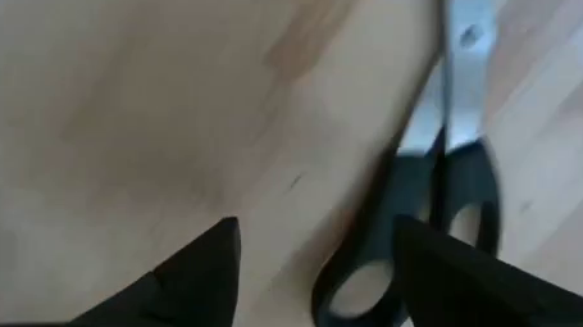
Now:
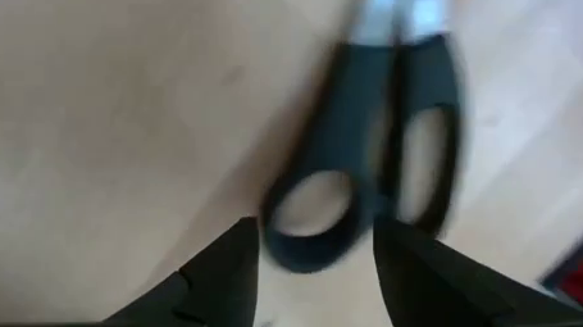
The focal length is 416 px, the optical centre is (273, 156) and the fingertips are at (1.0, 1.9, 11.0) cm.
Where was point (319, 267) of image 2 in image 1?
out of view
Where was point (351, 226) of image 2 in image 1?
[396, 307]
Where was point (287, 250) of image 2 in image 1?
out of view
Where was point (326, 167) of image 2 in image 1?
[373, 261]
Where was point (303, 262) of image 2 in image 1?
out of view
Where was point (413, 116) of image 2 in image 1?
[453, 213]
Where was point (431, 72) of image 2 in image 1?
[469, 175]
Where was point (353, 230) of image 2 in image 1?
[396, 311]
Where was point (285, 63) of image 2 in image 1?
[336, 170]
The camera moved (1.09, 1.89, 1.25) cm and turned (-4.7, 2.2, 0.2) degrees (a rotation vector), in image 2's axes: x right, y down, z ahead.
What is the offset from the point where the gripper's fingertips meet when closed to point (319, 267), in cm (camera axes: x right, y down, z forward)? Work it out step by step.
Same point in image 1: out of view, so can't triangulate
Depth ≈ 14.0 cm
Right of the camera = (x - centre x) × depth / focal length = (319 - 273) × 14.0 / 416 = 1.5 cm
Down from the camera = (y - centre y) × depth / focal length = (267 - 156) × 14.0 / 416 = 3.7 cm
Offset = (right, down, depth) - fingertips = (1.5, 3.7, 14.0) - (1.0, 1.9, 11.0) = (0.5, 1.8, 3.0) cm
Would the fingertips close on that exact spot? no
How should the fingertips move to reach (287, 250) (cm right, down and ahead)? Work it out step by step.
Same point in image 1: out of view, so can't triangulate
Depth ≈ 13.4 cm
Right of the camera = (x - centre x) × depth / focal length = (287 - 273) × 13.4 / 416 = 0.5 cm
Down from the camera = (y - centre y) × depth / focal length = (250 - 156) × 13.4 / 416 = 3.0 cm
Offset = (right, down, depth) - fingertips = (0.5, 3.0, 13.4) - (1.0, 1.9, 11.0) = (-0.5, 1.1, 2.4) cm
Would the fingertips close on that exact spot? no
